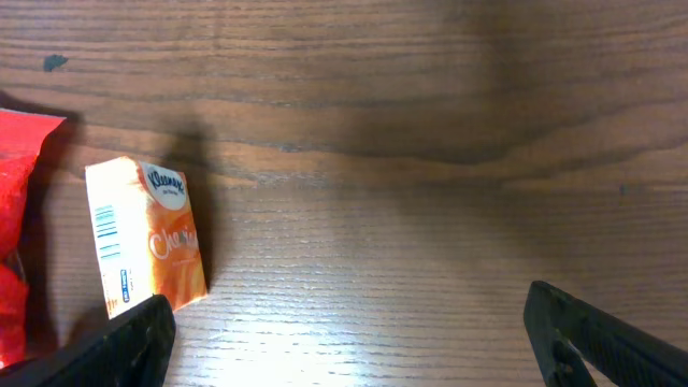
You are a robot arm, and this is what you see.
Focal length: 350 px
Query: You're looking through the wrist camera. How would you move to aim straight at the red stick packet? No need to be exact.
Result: 177 millimeters to the left and 23 millimeters up.
